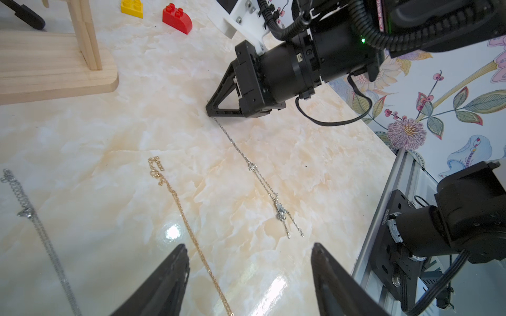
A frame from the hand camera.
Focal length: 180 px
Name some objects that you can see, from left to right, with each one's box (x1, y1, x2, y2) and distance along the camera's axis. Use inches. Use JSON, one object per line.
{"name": "gold chain necklace", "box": [148, 156, 233, 316], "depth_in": 7.5}
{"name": "red toy block", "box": [162, 3, 192, 34], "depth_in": 12.9}

